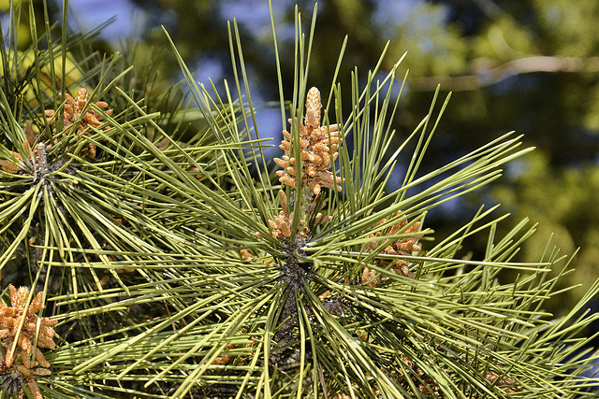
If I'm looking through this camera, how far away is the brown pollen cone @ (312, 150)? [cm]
37.0 cm
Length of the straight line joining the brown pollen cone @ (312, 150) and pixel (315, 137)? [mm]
7 mm
